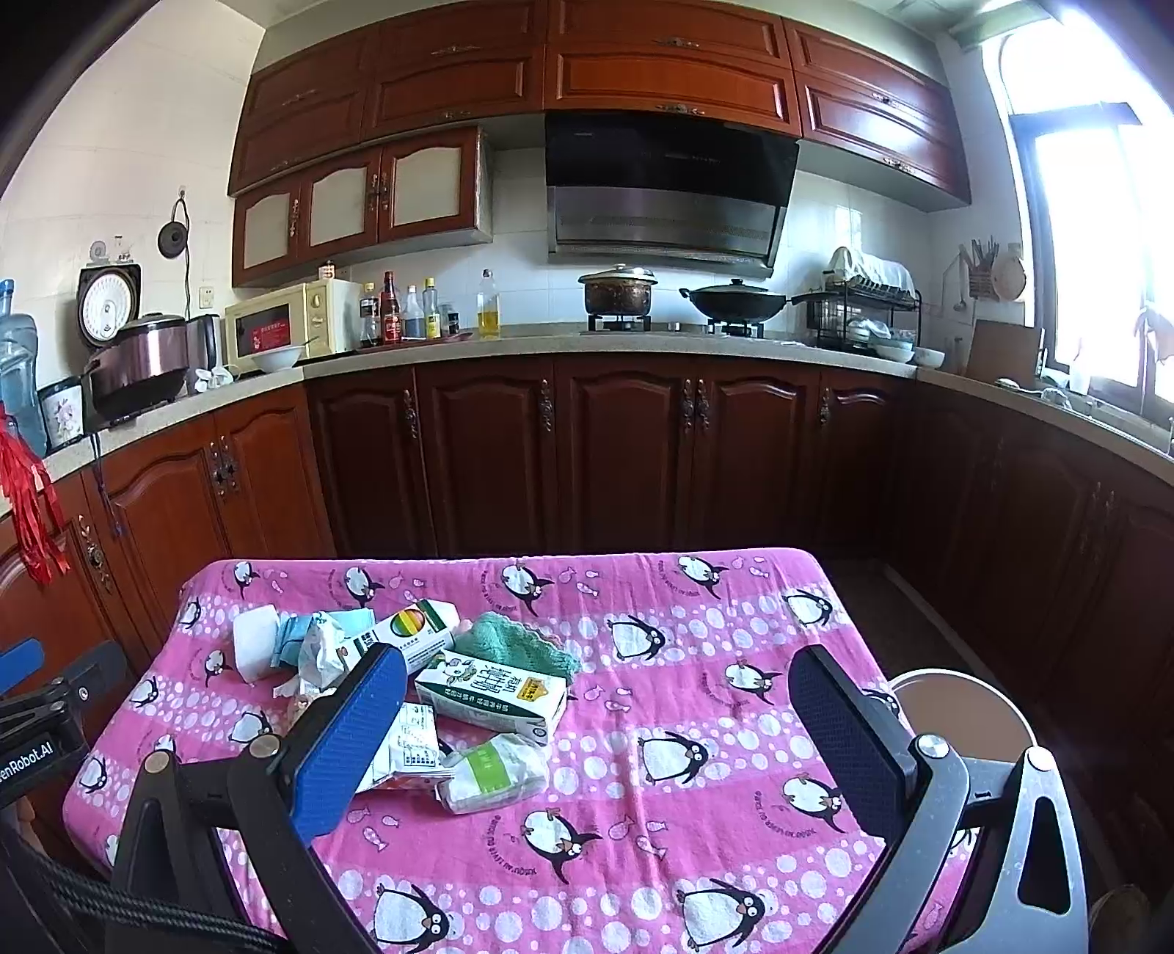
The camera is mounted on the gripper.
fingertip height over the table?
I'd estimate 215 mm.
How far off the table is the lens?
The camera is at 302 mm.
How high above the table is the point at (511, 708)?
Its height is 34 mm.
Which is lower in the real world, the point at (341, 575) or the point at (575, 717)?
The point at (575, 717) is lower.
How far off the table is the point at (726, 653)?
It's 0 mm up.
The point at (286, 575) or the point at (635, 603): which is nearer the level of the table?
The point at (635, 603) is lower.
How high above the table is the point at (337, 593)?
Its height is 30 mm.
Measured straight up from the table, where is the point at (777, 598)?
Its height is 24 mm.
